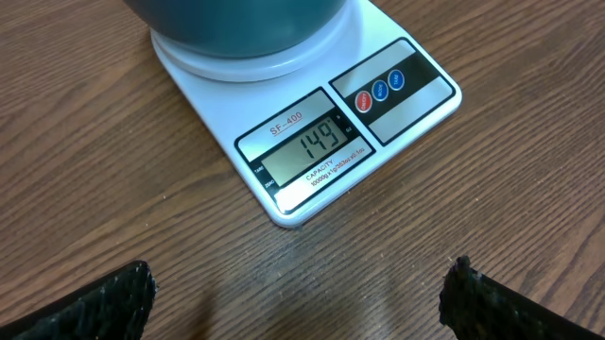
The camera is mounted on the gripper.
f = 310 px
i want the white scale at x=314, y=110 where the display at x=319, y=138 is. how far left/right, up/down and forward/back in camera terms? A rough figure will do.
right: 0 centimeters, then down: 2 centimeters, then back: 1 centimeter
With an aperture of 4 centimeters, is the gripper wide enough for the display?
a) No
b) Yes
b) Yes
